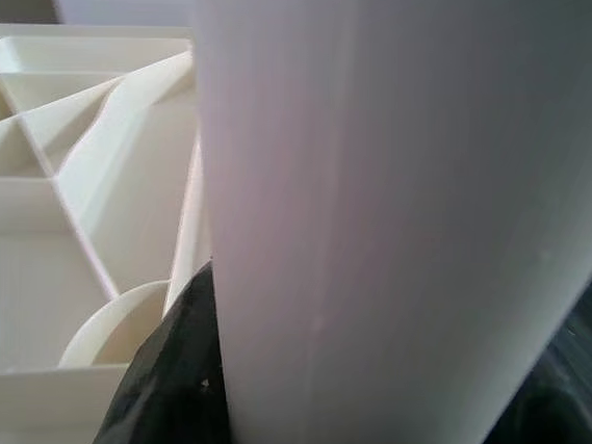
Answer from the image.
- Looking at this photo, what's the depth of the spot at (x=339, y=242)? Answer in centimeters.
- The depth is 4.8 cm.
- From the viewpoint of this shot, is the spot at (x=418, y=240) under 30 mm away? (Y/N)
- N.
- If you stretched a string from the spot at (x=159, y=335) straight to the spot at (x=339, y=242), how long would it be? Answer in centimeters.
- I get 3.3 cm.
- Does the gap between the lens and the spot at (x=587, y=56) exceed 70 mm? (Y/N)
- N.
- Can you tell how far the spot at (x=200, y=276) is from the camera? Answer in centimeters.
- Its depth is about 7.3 cm.
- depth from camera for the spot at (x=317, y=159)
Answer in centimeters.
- Depth: 4.4 cm.
